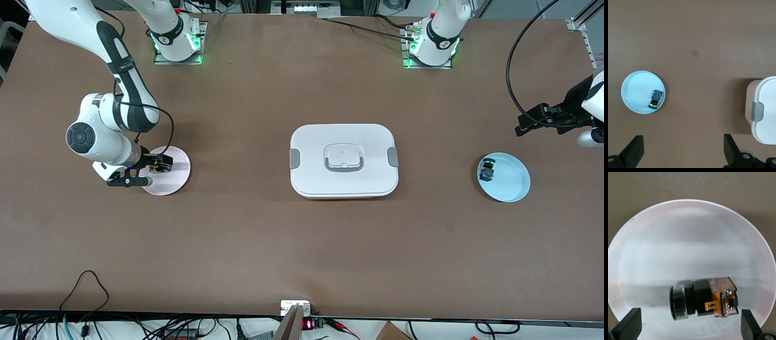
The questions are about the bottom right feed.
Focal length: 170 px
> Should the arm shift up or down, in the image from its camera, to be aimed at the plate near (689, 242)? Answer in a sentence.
The gripper, to aim squarely at the plate near (689, 242), must move in the image up.
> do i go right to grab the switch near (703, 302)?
yep
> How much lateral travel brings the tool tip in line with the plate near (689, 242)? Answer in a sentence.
With respect to the gripper tips, the lateral displacement of the plate near (689, 242) is 4 mm left.
